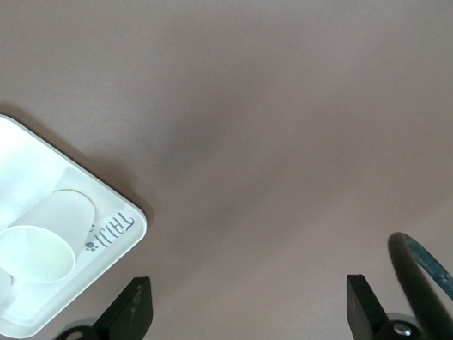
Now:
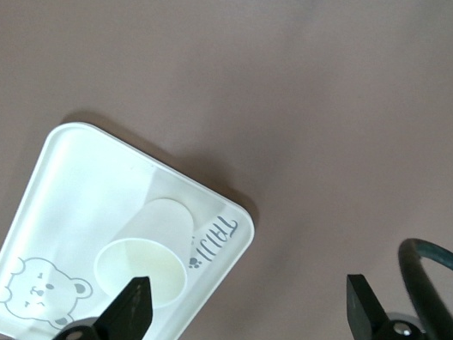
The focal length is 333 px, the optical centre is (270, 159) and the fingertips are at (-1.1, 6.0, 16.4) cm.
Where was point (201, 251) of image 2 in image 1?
[99, 237]
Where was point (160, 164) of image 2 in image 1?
[72, 163]
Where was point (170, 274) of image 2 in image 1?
[63, 256]
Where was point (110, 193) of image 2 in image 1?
[21, 178]
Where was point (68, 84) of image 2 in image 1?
out of view
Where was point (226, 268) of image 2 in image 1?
[118, 255]
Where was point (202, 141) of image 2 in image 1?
[112, 150]
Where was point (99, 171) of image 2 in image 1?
[14, 158]
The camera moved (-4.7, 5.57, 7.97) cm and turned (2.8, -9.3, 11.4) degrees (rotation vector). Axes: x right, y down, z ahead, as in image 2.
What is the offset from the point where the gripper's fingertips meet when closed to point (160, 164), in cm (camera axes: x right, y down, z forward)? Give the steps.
Same point in image 1: (72, 163)
Lens distortion: small
Corrected for the turn = (72, 163) rotated by (-2.8, 9.3, -11.4) degrees = (144, 209)
Disparity in y = 209 − 164 = 45 px
Pixels from centre = 209 − 159 = 50 px
Depth = (focal length × move down − pixels from centre × move ahead) ÷ disparity = (333 × 5.57 − 50 × 7.97) ÷ 45 = (1854.81 − 398.5) ÷ 45 = 1456.31 ÷ 45 = 32.4 cm
Right of the camera = (x − centre x) × depth ÷ focal length = (160 − 270) × 32.4 ÷ 333 = -10.7 cm
Down from the camera = (y − centre y) × depth ÷ focal length = (164 − 159) × 32.4 ÷ 333 = 0.5 cm
Offset = (right, down, depth) − fingertips = (-10.7, 0.5, 32.4) − (-1.1, 6.0, 16.4) = (-9.6, -5.5, 16.0) cm
Would the fingertips close on that exact spot? no
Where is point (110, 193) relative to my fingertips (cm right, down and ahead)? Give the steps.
Same point in image 1: (21, 178)
Lens distortion: small
Corrected for the turn = (21, 178) rotated by (-2.8, 9.3, -11.4) degrees = (104, 231)
Disparity in y = 231 − 193 = 38 px
Pixels from centre = 231 − 159 = 72 px
Depth = (focal length × move down − pixels from centre × move ahead) ÷ disparity = (333 × 5.57 − 72 × 7.97) ÷ 38 = (1854.81 − 573.84) ÷ 38 = 1280.97 ÷ 38 = 33.7 cm
Right of the camera = (x − centre x) × depth ÷ focal length = (110 − 270) × 33.7 ÷ 333 = -16.2 cm
Down from the camera = (y − centre y) × depth ÷ focal length = (193 − 159) × 33.7 ÷ 333 = 3.4 cm
Offset = (right, down, depth) − fingertips = (-16.2, 3.4, 33.7) − (-1.1, 6.0, 16.4) = (-15.1, -2.6, 17.3) cm
Would the fingertips close on that exact spot? no
